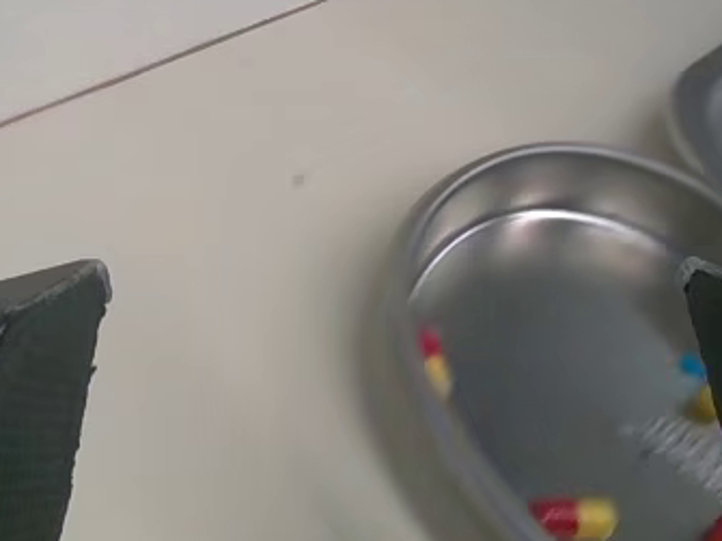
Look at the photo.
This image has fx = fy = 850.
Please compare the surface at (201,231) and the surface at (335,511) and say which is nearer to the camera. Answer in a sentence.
The surface at (335,511) is nearer.
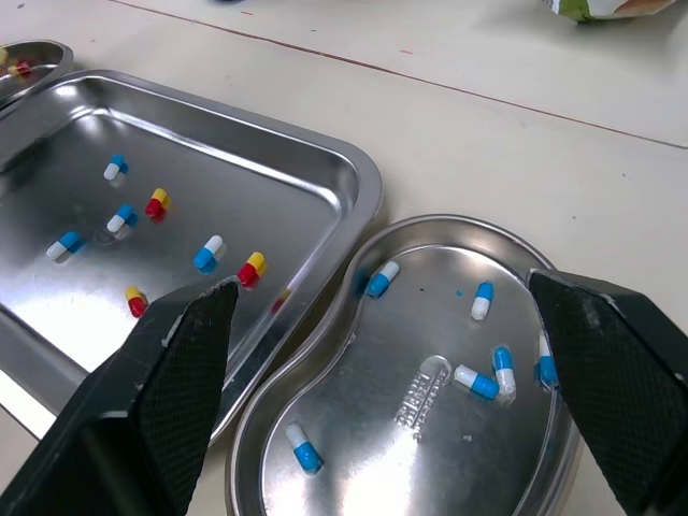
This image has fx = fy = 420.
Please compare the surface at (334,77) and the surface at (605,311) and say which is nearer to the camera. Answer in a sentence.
The surface at (605,311) is nearer.
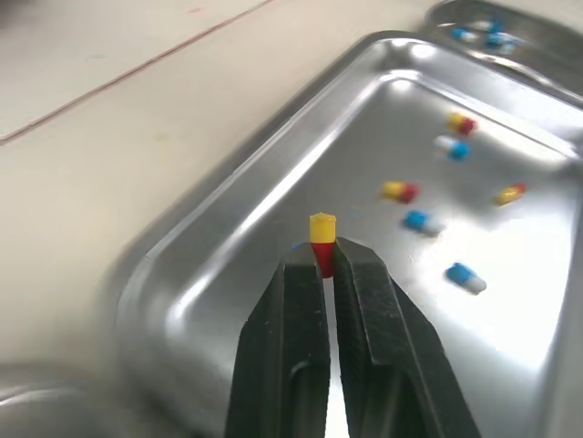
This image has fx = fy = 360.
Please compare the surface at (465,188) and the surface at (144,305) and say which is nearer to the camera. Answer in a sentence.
The surface at (144,305) is nearer.
